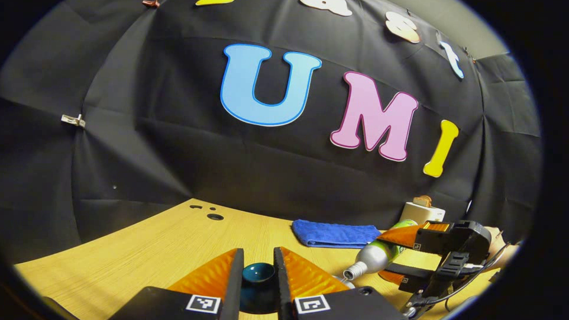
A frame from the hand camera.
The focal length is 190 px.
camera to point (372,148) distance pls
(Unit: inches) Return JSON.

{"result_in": 27.4}

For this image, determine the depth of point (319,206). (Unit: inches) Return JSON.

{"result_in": 28.4}

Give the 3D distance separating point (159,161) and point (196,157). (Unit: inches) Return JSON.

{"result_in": 5.9}

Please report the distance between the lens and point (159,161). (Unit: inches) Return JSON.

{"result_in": 24.1}

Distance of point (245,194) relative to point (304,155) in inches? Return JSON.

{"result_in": 10.7}

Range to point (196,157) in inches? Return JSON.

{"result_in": 25.6}

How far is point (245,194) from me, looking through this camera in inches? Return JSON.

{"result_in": 27.8}

